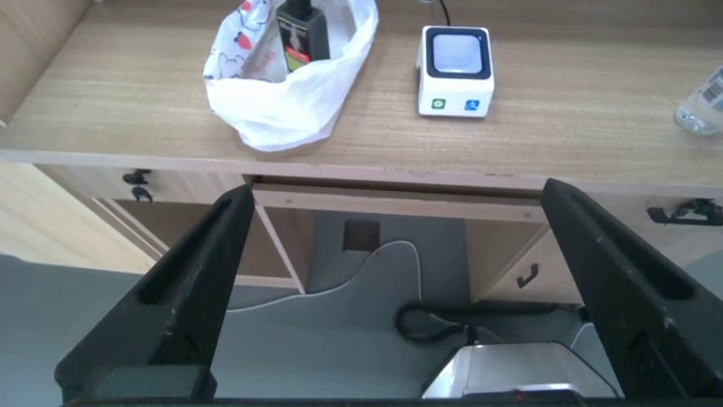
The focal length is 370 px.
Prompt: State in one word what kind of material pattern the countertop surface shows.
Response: Woodgrain

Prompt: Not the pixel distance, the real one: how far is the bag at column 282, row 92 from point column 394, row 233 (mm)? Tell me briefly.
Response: Somewhere around 857 mm.

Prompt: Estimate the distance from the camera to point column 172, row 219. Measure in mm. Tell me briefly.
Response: Depth: 860 mm.

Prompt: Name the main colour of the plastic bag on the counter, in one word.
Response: White

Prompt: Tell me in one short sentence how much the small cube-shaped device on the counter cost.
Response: I can't tell the device's price from the photo.

